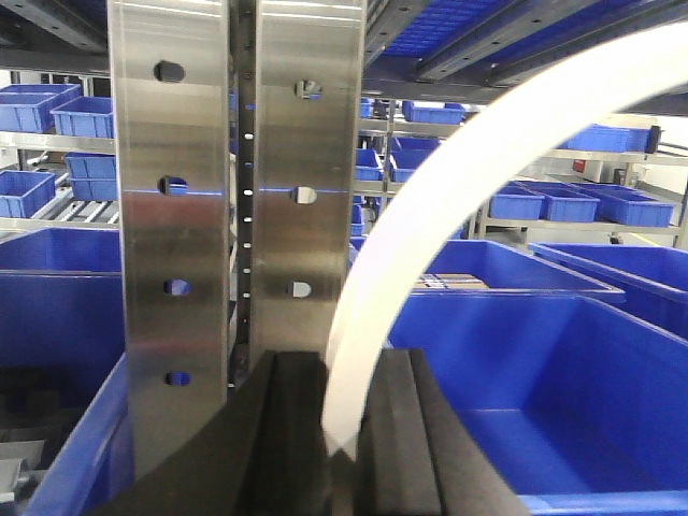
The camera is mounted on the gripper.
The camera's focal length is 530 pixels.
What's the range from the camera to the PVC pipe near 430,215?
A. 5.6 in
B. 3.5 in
B
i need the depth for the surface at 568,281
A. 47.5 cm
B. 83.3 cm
B
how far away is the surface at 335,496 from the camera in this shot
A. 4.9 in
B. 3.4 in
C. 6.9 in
B
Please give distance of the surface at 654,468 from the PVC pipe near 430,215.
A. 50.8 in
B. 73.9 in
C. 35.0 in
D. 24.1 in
D
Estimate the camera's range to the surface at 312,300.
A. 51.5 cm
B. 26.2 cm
B
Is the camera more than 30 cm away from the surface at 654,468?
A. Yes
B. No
A
